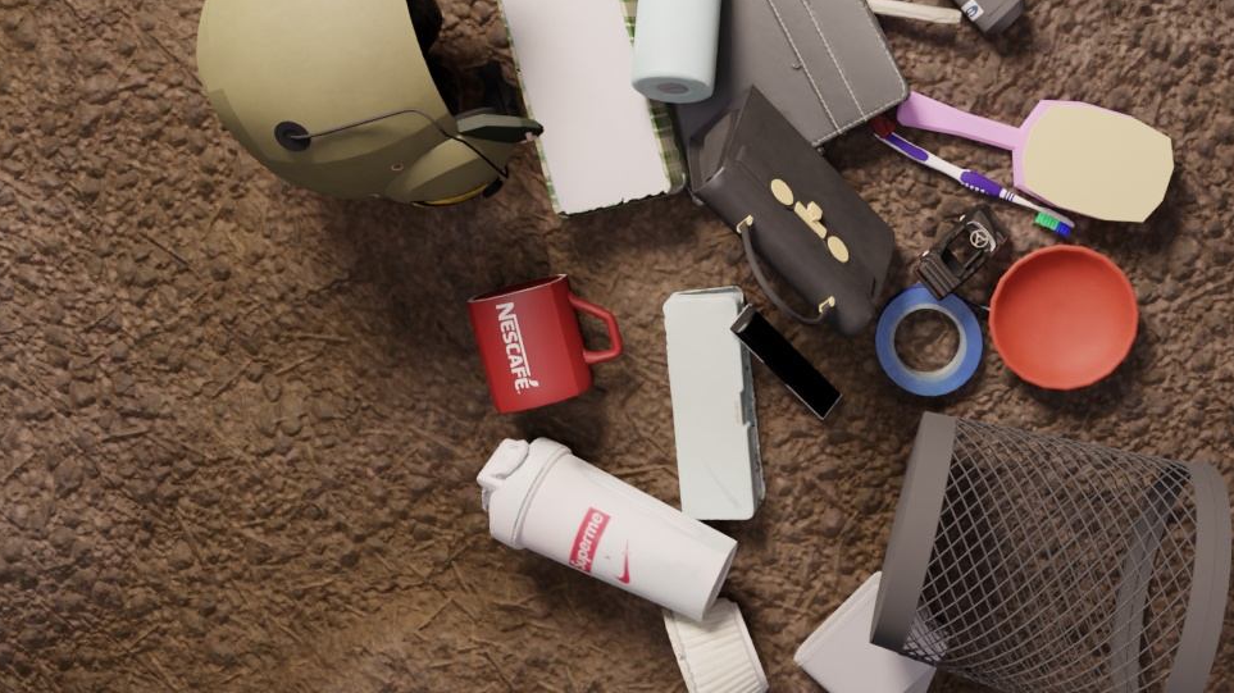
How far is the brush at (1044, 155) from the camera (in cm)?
96.8
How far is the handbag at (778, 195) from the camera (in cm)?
89.0
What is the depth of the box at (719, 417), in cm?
101.3
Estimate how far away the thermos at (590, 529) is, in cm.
99.6
